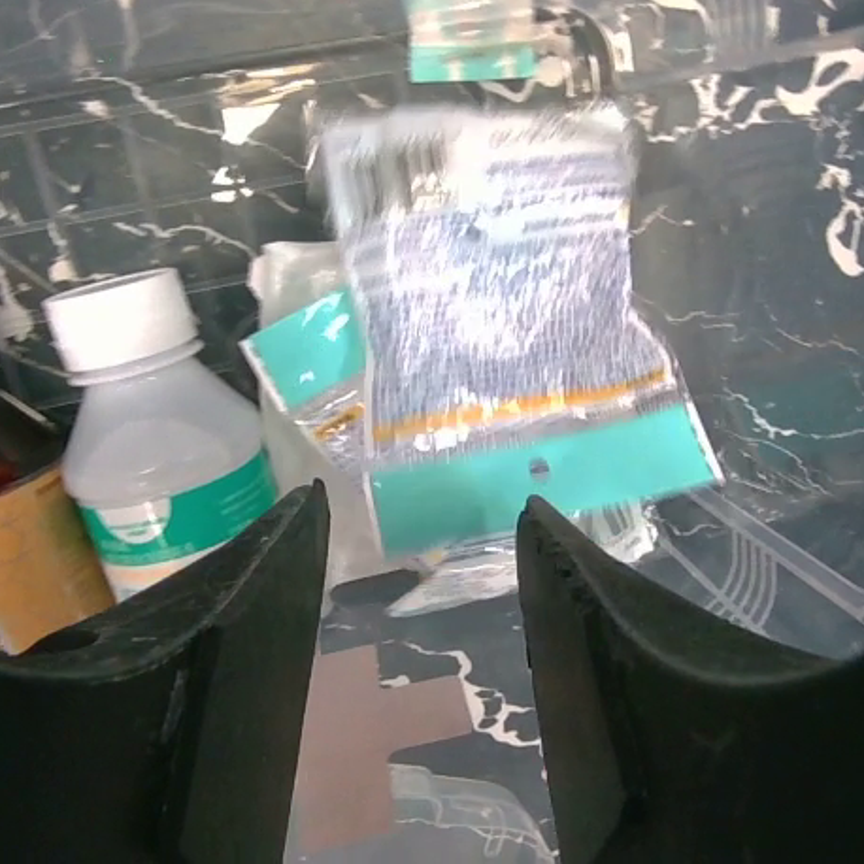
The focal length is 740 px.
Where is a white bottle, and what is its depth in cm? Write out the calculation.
Position in the image: (166, 468)
Endpoints: (65, 459), (224, 384)
Size in the image = √((224 - 65)² + (459 - 384)²) = 176 px
True size ≈ 3.8 cm
Distance from the camera = focal length · true size / size in the image = 740 · 3.8 / 176 = 16.0 cm
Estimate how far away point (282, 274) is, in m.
0.176
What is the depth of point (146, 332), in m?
0.156
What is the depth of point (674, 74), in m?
0.195
